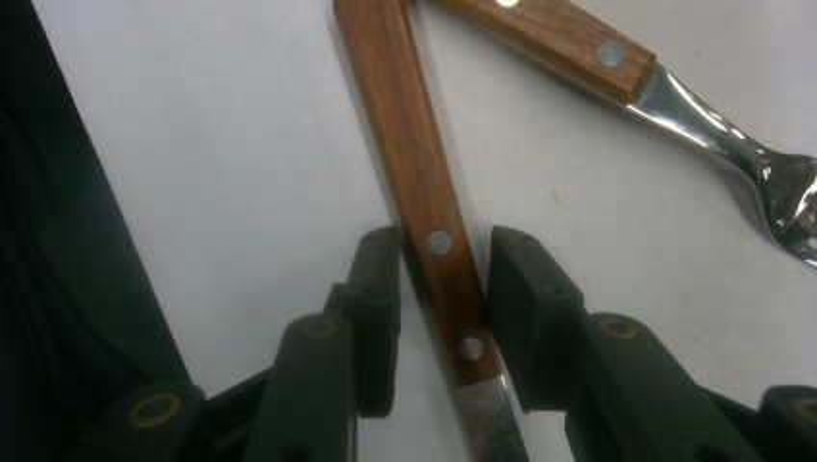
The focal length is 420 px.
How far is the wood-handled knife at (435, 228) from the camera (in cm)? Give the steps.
Physical size ≈ 1.4 cm
Endpoints: (406, 236), (462, 221)
Size in the image = √((462 - 406)² + (236 - 221)²) = 58 px
Distance = focal length × physical size / size in the image = 420 × 1.4 / 58 = 10.1 cm
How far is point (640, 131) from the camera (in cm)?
10.9
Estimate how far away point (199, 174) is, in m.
0.108
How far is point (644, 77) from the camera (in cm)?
9.6
